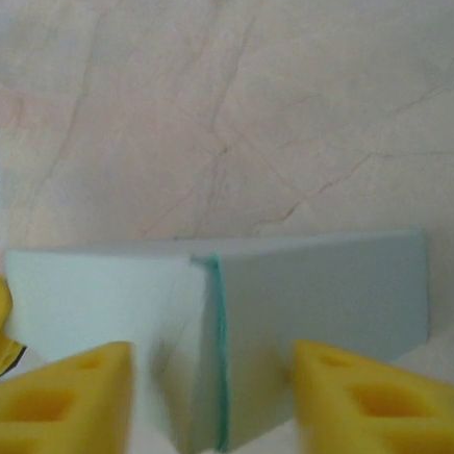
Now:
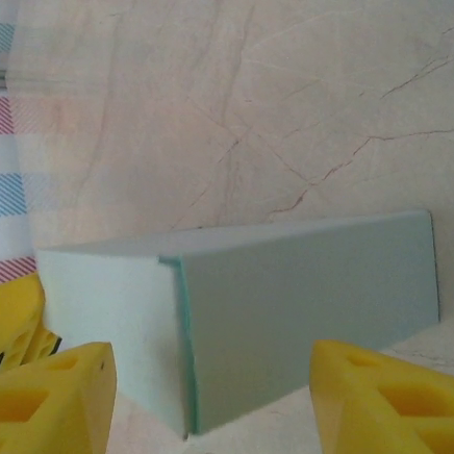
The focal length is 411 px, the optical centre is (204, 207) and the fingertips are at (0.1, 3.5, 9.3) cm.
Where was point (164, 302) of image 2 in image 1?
[188, 305]
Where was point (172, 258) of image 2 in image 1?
[207, 259]
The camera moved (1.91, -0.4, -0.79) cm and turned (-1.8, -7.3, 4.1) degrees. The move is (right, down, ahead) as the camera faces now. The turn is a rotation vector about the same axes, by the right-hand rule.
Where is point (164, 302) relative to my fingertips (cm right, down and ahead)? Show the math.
In image 1: (188, 305)
Lens distortion: small
Without the rotation = (188, 305) rotated by (1.8, 7.3, -4.1) degrees = (247, 291)
Disparity in x = 247 − 164 = 83 px
Pixels from centre = 247 − 204 = 43 px
Depth = (focal length × move right − pixels from centre × move ahead) ÷ disparity = (411 × 1.91 − 43 × (-0.79)) ÷ 83 = (785.01 − (-33.97)) ÷ 83 = 818.98 ÷ 83 = 9.9 cm
Right of the camera = (x − centre x) × depth ÷ focal length = (164 − 204) × 9.9 ÷ 411 = -1.0 cm
Down from the camera = (y − centre y) × depth ÷ focal length = (302 − 207) × 9.9 ÷ 411 = 2.3 cm
Offset = (right, down, depth) − fingertips = (-1.0, 2.3, 9.9) − (0.1, 3.5, 9.3) = (-1.1, -1.2, 0.6) cm
Between the fingers? maybe
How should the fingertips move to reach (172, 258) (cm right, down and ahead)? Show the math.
In image 1: (207, 259)
Lens distortion: small
Without the rotation = (207, 259) rotated by (1.8, 7.3, -4.1) degrees = (263, 244)
Disparity in x = 263 − 172 = 91 px
Pixels from centre = 263 − 204 = 59 px
Depth = (focal length × move right − pixels from centre × move ahead) ÷ disparity = (411 × 1.91 − 59 × (-0.79)) ÷ 91 = (785.01 − (-46.61)) ÷ 91 = 831.62 ÷ 91 = 9.1 cm
Right of the camera = (x − centre x) × depth ÷ focal length = (172 − 204) × 9.1 ÷ 411 = -0.7 cm
Down from the camera = (y − centre y) × depth ÷ focal length = (258 − 207) × 9.1 ÷ 411 = 1.1 cm
Offset = (right, down, depth) − fingertips = (-0.7, 1.1, 9.1) − (0.1, 3.5, 9.3) = (-0.8, -2.4, -0.2) cm
Between the fingers? no
